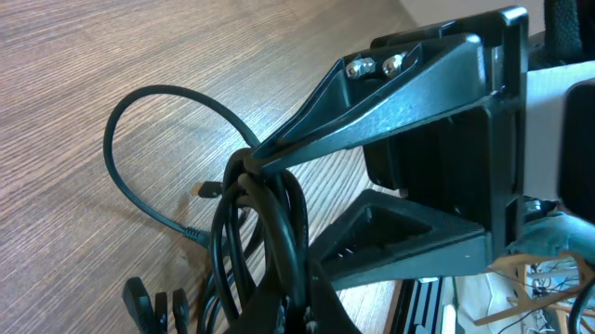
- farther from lens, the spot at (x=218, y=92) or the spot at (x=300, y=131): spot at (x=218, y=92)
- the spot at (x=514, y=18) compared to the spot at (x=157, y=284), nearer: spot at (x=514, y=18)
- farther item, the spot at (x=310, y=56) vs the spot at (x=514, y=102): spot at (x=310, y=56)
- camera-to-spot at (x=53, y=200) distance (mm): 213
- 3D dist the spot at (x=300, y=131) to the spot at (x=218, y=92) (mm): 253
- the spot at (x=514, y=102) to the spot at (x=53, y=200) straight line (mm): 276
- Distance (the spot at (x=310, y=56), the spot at (x=514, y=18)) (mm): 398
